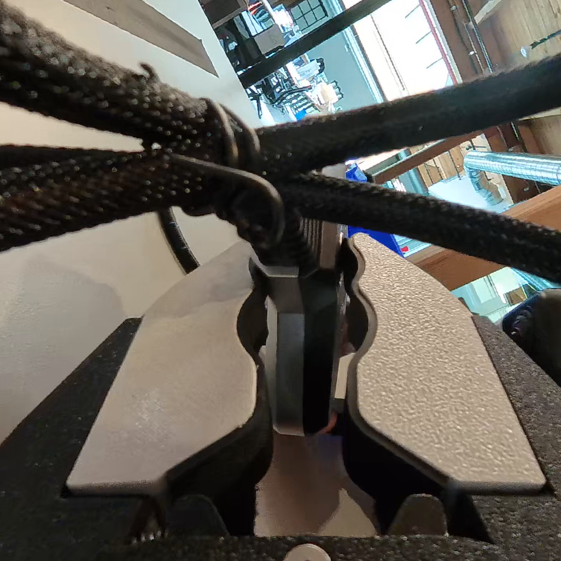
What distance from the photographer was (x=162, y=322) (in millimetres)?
94

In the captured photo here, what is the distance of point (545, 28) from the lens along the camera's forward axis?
4250 mm

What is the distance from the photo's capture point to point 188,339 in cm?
9.0

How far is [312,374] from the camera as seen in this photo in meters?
0.115

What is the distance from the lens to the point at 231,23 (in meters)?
2.502

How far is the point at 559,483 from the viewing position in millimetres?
61

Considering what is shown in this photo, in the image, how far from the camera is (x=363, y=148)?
7.1 centimetres

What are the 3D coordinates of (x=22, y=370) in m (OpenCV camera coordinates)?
(-0.072, 0.026, 0.130)

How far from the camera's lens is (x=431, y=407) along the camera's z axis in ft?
0.237

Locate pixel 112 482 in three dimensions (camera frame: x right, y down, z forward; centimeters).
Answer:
(-2.4, 2.9, 6.5)

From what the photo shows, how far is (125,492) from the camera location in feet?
0.210
